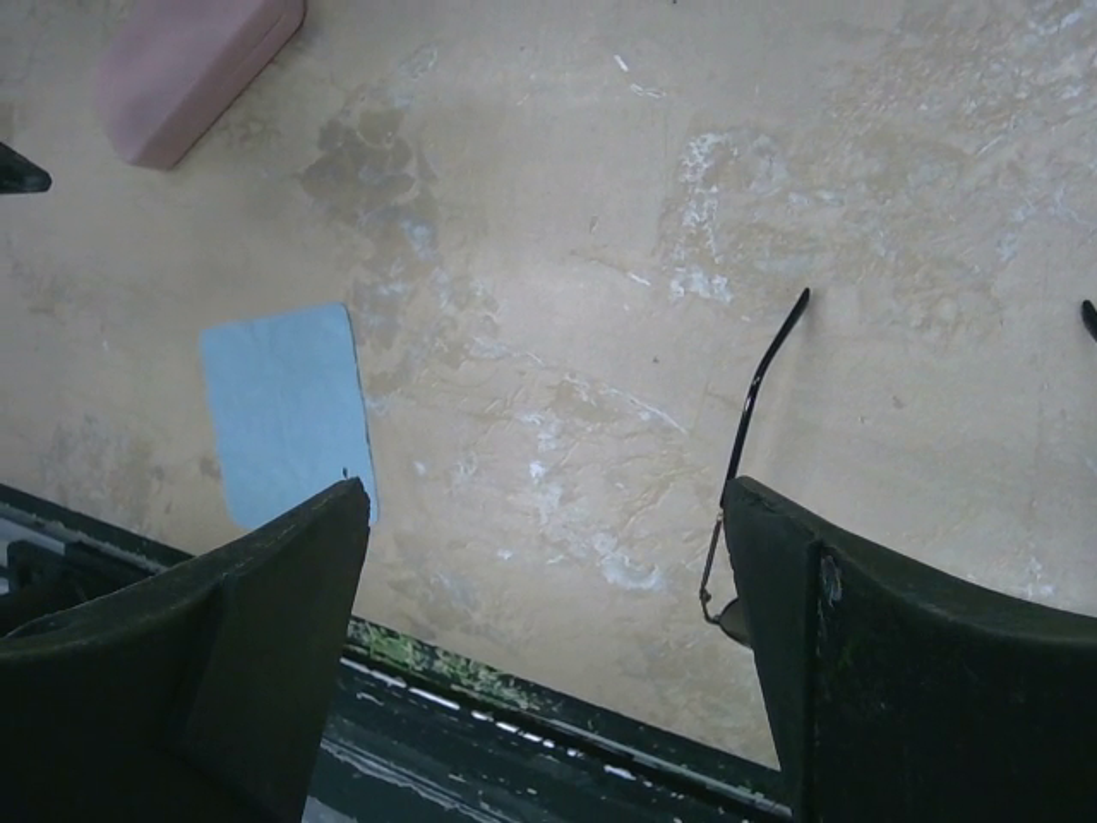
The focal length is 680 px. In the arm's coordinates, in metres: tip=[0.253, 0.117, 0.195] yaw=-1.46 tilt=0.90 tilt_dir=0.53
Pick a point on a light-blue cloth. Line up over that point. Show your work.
Light-blue cloth: at (283, 393)
Where the gripper would land: (738, 418)
Offset right in the picture ≈ -0.286 m
Offset up in the picture ≈ 0.006 m
Picture right, in the arm's axes = (cos(yaw), sin(yaw)) = (cos(-1.46), sin(-1.46)) = (0.111, -0.994)
Picture up, in the arm's axes = (-sin(yaw), cos(yaw)) = (0.994, 0.111)
Move = offset right · picture right + offset up · picture up = -0.286 · (0.111, -0.994) + 0.006 · (0.994, 0.111) = (-0.026, 0.285) m
Target = tip + move = (0.253, 0.117) + (-0.026, 0.285) = (0.227, 0.402) m
Length of the move = √((-0.026)² + 0.285²) = 0.286 m
Lined up before moving (within 0.02 m)? 0.286 ≥ 0.02, so no
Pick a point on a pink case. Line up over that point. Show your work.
Pink case: at (180, 59)
Where the gripper would land: (738, 418)
Offset right in the picture ≈ -0.315 m
Offset up in the picture ≈ 0.202 m
Picture right, in the arm's axes = (cos(yaw), sin(yaw)) = (cos(-1.46), sin(-1.46)) = (0.111, -0.994)
Picture up, in the arm's axes = (-sin(yaw), cos(yaw)) = (0.994, 0.111)
Move = offset right · picture right + offset up · picture up = -0.315 · (0.111, -0.994) + 0.202 · (0.994, 0.111) = (0.166, 0.336) m
Target = tip + move = (0.253, 0.117) + (0.166, 0.336) = (0.419, 0.453) m
Length of the move = √(0.166² + 0.336²) = 0.375 m
Lined up before moving (within 0.02 m)? 0.375 ≥ 0.02, so no
